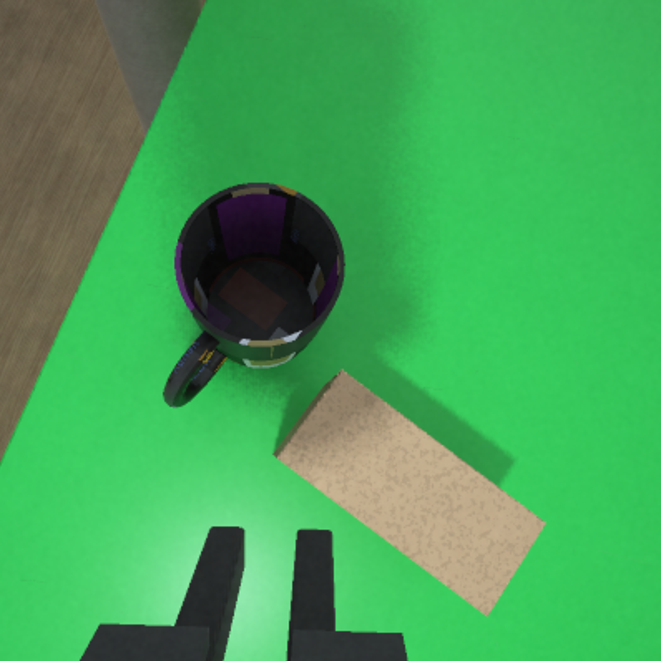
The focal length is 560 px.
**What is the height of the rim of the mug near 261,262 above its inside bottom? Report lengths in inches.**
3.9 in.

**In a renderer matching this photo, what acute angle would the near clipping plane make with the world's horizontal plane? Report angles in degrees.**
13 degrees.

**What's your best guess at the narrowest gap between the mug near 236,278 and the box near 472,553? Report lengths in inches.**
0.9 in.

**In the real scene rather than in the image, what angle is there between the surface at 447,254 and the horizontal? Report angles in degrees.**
0 degrees.

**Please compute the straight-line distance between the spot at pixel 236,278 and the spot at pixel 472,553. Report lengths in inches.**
8.5 in.

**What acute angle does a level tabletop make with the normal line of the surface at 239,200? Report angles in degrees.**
1 degree.

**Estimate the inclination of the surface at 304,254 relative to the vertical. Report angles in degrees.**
2 degrees.

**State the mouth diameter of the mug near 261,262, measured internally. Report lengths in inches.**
2.9 in.

